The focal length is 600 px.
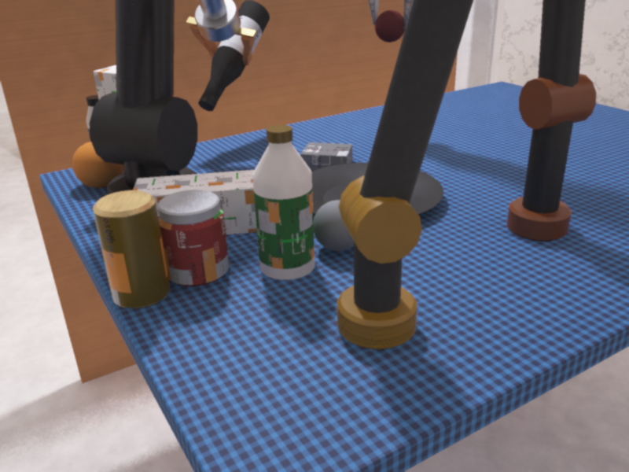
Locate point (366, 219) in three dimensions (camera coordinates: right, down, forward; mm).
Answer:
(47, -14, 534)

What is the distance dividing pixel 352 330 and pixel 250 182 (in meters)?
0.313

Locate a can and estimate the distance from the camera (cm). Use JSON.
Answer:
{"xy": [132, 248], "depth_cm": 64.1}

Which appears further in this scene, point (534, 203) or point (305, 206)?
point (534, 203)

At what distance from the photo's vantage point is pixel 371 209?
53.0 cm

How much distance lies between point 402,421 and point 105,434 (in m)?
1.035

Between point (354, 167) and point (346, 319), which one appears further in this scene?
point (354, 167)

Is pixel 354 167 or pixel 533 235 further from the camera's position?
pixel 354 167

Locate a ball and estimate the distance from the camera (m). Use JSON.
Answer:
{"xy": [332, 228], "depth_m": 0.747}

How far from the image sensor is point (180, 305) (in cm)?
68.3

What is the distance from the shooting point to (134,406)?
1421mm

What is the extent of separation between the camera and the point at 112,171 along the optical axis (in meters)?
0.982

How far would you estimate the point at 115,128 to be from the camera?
0.860 m

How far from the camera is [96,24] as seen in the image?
3.954 ft

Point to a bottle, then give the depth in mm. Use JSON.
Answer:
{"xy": [284, 208], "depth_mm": 683}

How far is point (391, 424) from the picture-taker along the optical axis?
0.510 meters

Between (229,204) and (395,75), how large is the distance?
0.371 meters

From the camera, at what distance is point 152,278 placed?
66.8 centimetres

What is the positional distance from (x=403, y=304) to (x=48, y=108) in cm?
94.0

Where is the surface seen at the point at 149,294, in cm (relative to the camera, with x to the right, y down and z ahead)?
(-18.6, 6.6, 67.3)
